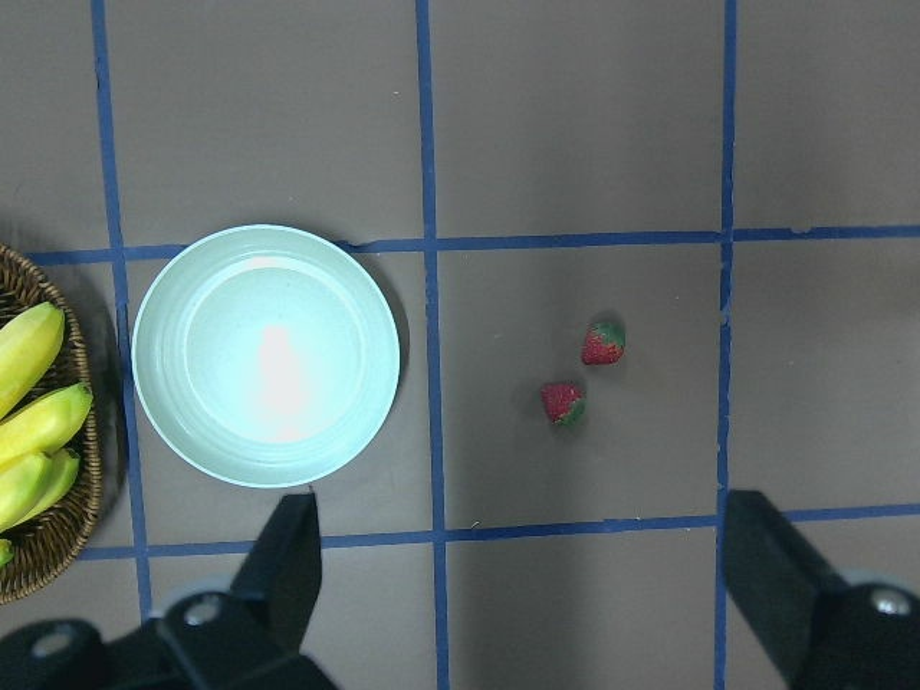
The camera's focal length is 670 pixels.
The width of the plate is 19 cm.
